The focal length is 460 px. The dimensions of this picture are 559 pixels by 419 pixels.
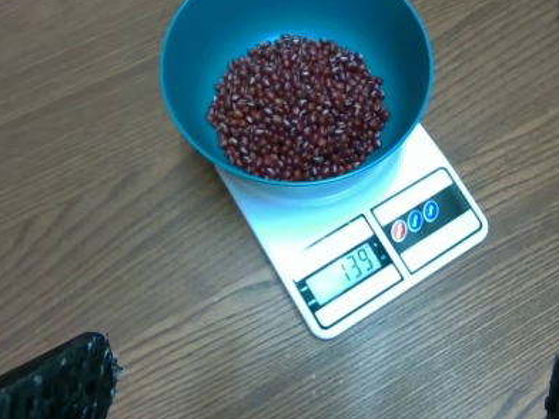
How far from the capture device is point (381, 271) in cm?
32.5

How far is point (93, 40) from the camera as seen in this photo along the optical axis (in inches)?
16.73

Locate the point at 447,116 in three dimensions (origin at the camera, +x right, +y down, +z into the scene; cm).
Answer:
(14.2, -7.9, 37.5)

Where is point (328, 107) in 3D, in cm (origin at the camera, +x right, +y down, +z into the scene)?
(3.5, -7.2, 32.3)

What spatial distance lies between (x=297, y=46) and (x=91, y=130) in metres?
0.18

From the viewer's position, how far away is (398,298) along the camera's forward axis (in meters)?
0.33

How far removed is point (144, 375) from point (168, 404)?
0.03 meters

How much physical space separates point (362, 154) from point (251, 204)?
0.09 m

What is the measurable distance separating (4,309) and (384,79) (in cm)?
31.9

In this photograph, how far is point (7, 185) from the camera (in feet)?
1.27

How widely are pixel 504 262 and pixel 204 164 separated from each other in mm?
245

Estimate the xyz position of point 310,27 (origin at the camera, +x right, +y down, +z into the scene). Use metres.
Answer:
(0.024, -0.139, 0.350)

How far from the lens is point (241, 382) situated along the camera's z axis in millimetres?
326

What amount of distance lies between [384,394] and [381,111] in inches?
7.79

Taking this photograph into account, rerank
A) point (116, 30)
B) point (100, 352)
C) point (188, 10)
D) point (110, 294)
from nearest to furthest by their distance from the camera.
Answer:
point (100, 352)
point (188, 10)
point (110, 294)
point (116, 30)

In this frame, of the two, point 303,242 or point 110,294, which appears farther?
point 110,294

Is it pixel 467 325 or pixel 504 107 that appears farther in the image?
pixel 504 107

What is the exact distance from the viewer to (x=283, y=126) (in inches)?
12.59

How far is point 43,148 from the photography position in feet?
1.30

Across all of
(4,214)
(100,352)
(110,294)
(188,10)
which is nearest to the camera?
(100,352)

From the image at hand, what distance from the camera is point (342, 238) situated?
1.083 feet

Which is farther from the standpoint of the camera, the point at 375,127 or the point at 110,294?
the point at 110,294

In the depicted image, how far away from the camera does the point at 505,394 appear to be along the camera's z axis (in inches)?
12.12
